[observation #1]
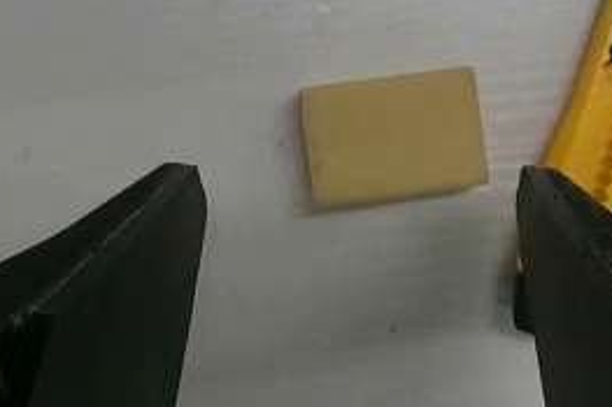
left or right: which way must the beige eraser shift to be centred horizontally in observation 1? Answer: left
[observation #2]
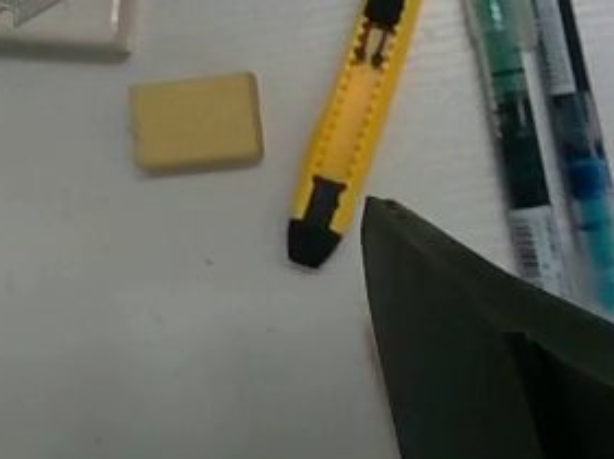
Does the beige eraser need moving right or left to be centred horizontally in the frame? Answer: right
